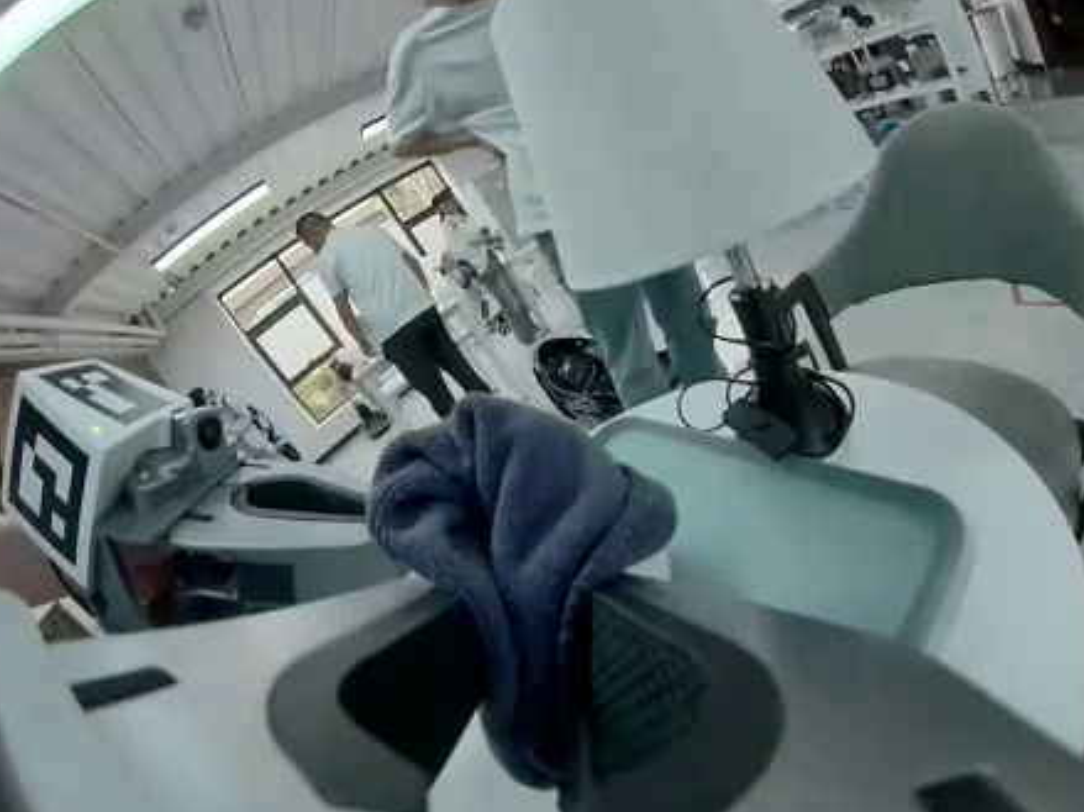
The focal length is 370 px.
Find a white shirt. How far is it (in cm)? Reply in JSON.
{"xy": [361, 267], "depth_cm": 167.9}
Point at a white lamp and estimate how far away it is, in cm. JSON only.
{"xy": [687, 127], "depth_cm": 13.4}
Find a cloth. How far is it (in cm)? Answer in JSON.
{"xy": [500, 504], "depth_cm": 9.1}
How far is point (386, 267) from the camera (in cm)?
172.2
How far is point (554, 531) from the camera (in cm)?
8.9
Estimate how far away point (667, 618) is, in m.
0.064
